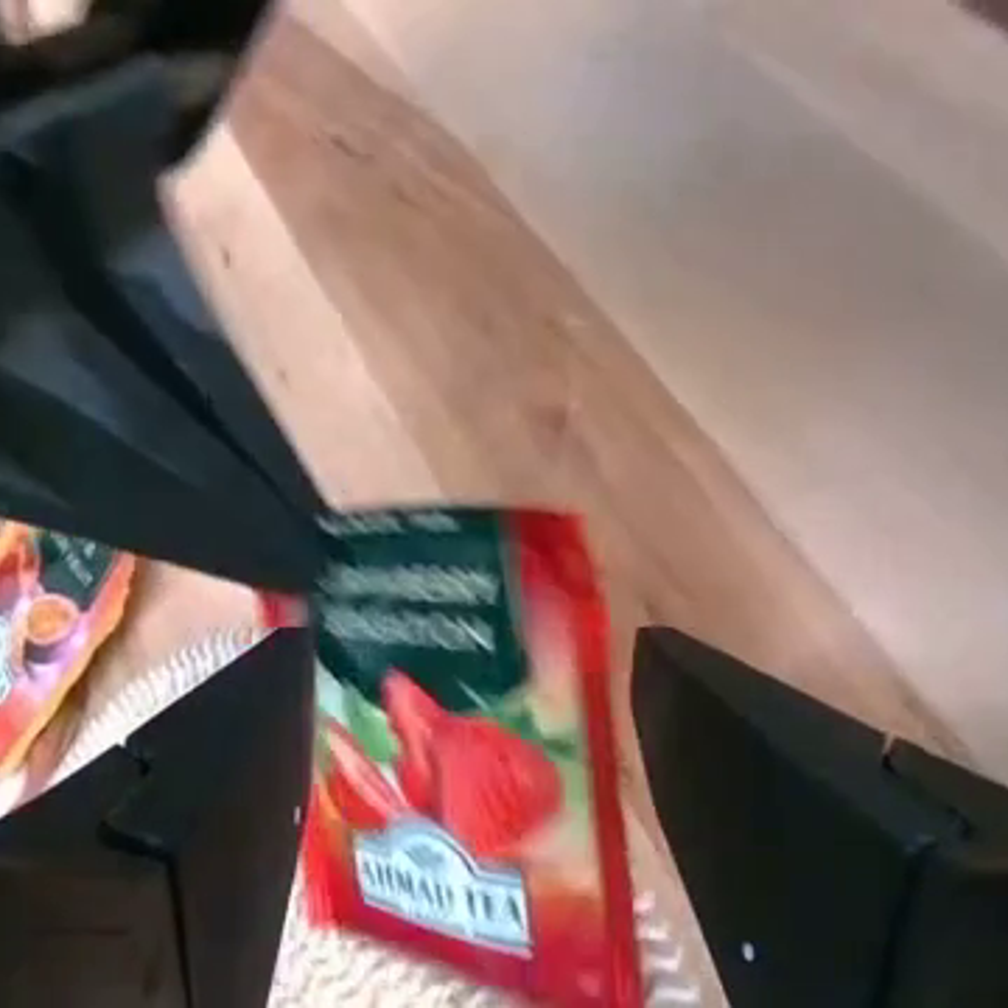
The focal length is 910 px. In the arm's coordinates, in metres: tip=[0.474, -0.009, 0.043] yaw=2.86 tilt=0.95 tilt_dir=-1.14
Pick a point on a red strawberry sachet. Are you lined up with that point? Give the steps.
Red strawberry sachet: pixel (421, 723)
Where the gripper would land, going straight down: (541, 664)
Error right in the image ≈ -0.021 m
Error up in the image ≈ -0.006 m
Image right, in the arm's axes = (cos(yaw), sin(yaw)) = (cos(2.86), sin(2.86)) = (-0.961, 0.278)
Image up, in the arm's axes = (-sin(yaw), cos(yaw)) = (-0.278, -0.961)
Move = error right · image right + error up · image up = -0.021 · (-0.961, 0.278) + (-0.006) · (-0.278, -0.961) = (0.022, 0.000) m
Target = tip + move = (0.474, -0.009) + (0.022, 0.000) = (0.496, -0.009) m
Distance to move = √(0.022² + 0.000²) = 0.022 m
Lined up (within 0.02 m)? 0.022 ≥ 0.02, so no
